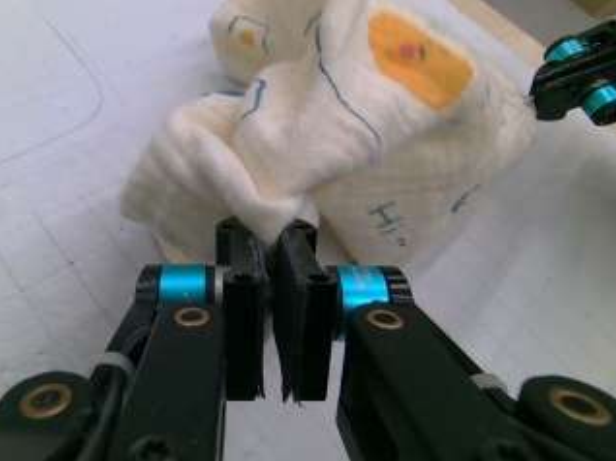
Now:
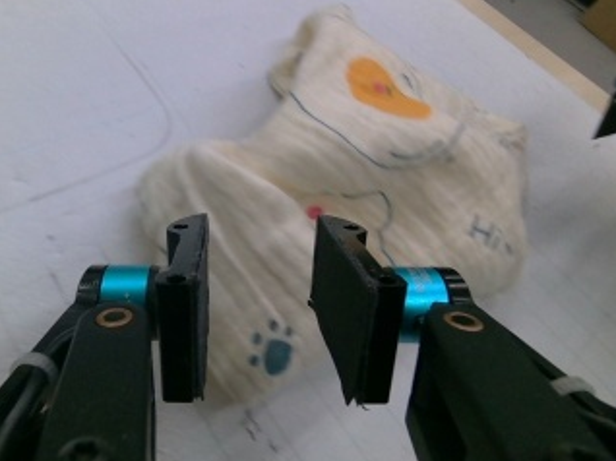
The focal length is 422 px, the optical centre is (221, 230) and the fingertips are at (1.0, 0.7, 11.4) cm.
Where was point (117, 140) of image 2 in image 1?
[49, 115]
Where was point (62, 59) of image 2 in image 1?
out of view
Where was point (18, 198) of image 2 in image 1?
out of view
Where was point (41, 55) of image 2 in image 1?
out of view
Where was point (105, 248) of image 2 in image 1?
[41, 216]
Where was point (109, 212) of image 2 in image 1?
[44, 183]
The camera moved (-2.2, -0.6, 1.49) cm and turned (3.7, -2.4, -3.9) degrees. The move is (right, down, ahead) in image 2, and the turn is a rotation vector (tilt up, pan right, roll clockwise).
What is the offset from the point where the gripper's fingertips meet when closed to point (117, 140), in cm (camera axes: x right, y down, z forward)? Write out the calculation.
In image 1: (49, 115)
Lens distortion: small
Without the rotation = (49, 115) rotated by (-3.7, 2.4, 3.9) degrees = (79, 135)
Parallax in x = 79 − 117 = -38 px
Pixels from centre = 79 − 221 = -142 px
Depth = (focal length × move right − pixels from centre × move ahead) ÷ parallax = (422 × (-2.2) − (-142) × 1.49) ÷ (-38) = (-928.4 − (-211.58)) ÷ (-38) = -716.82 ÷ (-38) = 18.9 cm
Right of the camera = (x − centre x) × depth ÷ focal length = (117 − 221) × 18.9 ÷ 422 = -4.7 cm
Down from the camera = (y − centre y) × depth ÷ focal length = (140 − 230) × 18.9 ÷ 422 = -4.0 cm
Offset = (right, down, depth) − fingertips = (-4.7, -4.0, 18.9) − (1.0, 0.7, 11.4) = (-5.7, -4.7, 7.5) cm
Between the fingers? no
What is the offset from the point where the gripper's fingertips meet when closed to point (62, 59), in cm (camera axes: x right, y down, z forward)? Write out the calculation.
In image 1: out of view, so can't triangulate
Depth ≈ 20.6 cm
Right of the camera ≈ -7.8 cm
Down from the camera ≈ -8.5 cm
Offset = (right, down, depth) − fingertips = (-7.8, -8.5, 20.6) − (1.0, 0.7, 11.4) = (-8.8, -9.2, 9.2) cm
Between the fingers? no
